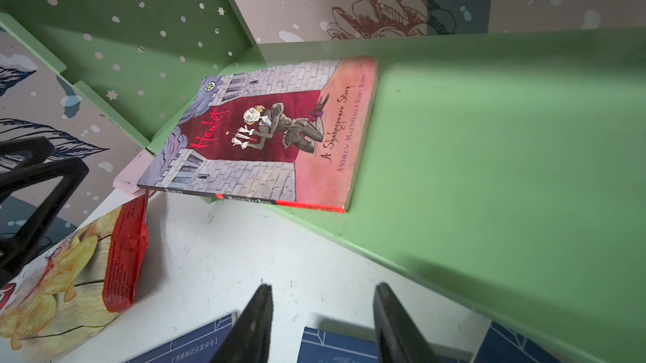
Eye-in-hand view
vertical offset of the pink-and-red illustrated book at 268,134 from the tool axis in the gripper's own frame?
0.012 metres up
Estimate how far the red crisp bag at 65,269 sits to the left or right of the gripper tips.
A) 0.317 metres to the right
B) 0.317 metres to the left
B)
What advance is still needed to bring the fingertips level with the red crisp bag at 65,269?
A) 0.275 metres
B) 0.147 metres
B)
how much distance between gripper fingers and the navy books at 338,352
A) 0.279 metres
B) 1.169 metres
C) 0.136 metres
D) 0.571 metres
C)
Would lining up on the pink-and-red illustrated book at 268,134 mean heading right?
A) Yes
B) No
B)
